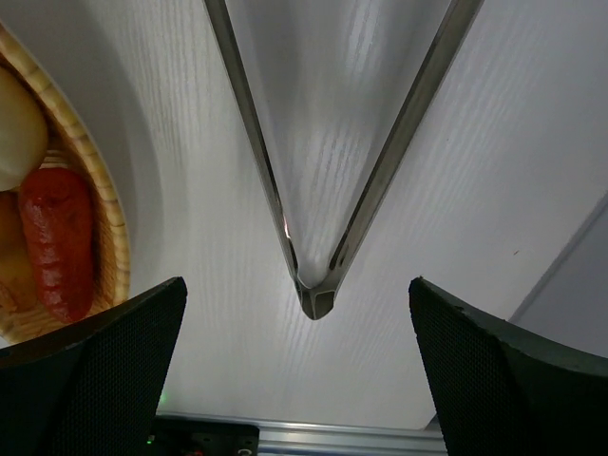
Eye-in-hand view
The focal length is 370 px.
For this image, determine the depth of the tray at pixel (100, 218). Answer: 17.8 cm.
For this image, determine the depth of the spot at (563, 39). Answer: 14.4 cm.
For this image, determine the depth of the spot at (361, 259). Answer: 21.7 cm.
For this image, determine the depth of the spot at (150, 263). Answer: 22.0 cm.
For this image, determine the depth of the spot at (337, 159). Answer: 17.7 cm.
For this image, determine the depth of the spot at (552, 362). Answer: 6.9 cm.
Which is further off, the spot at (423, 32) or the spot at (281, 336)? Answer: The spot at (281, 336).
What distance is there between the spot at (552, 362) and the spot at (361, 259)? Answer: 14.9 cm.
